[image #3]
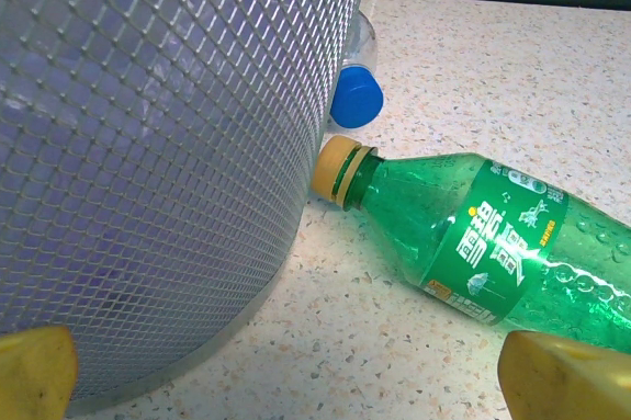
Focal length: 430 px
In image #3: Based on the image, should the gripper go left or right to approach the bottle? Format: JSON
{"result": "right"}
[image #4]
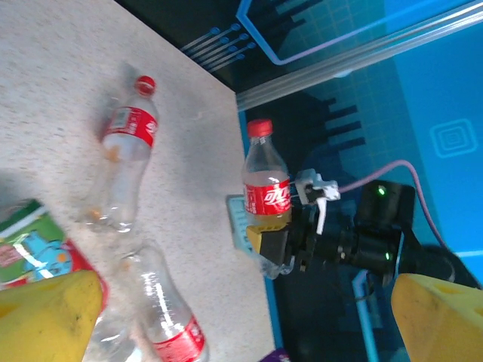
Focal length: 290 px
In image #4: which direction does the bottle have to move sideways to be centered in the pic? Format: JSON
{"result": "right"}
